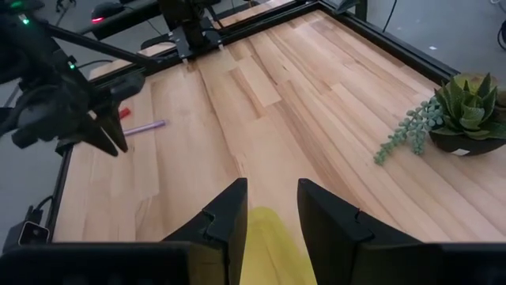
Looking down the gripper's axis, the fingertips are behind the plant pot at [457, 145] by 22 cm.
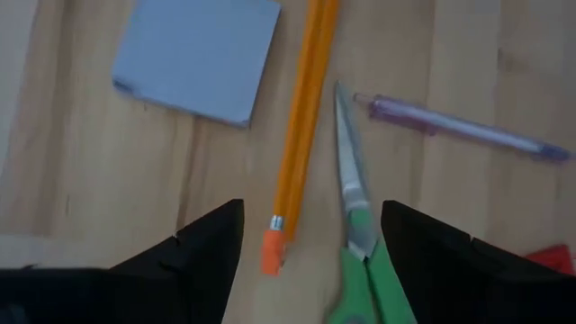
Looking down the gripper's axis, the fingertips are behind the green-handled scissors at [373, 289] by 4 cm.
